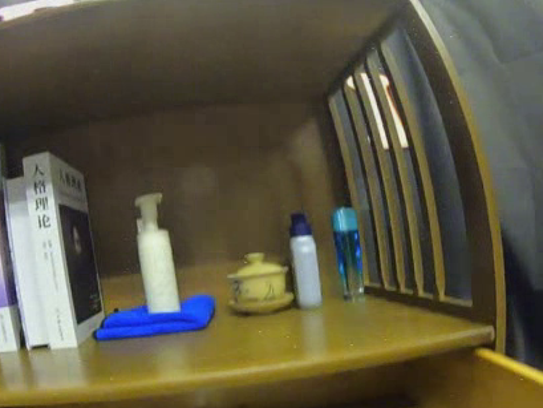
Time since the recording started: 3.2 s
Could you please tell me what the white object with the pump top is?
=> A pump bottle
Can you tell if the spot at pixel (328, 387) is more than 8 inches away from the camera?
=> Yes
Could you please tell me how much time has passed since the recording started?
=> 3.2 s
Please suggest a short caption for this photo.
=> Books and bottles on a wooden shelf
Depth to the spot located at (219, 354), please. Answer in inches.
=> 14 inches
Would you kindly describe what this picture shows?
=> A wooden shelf with slatted bars on its right side holds some books, a white pump bottle on a folded blue cloth, a small lidded yellowish cup and two other bottles.
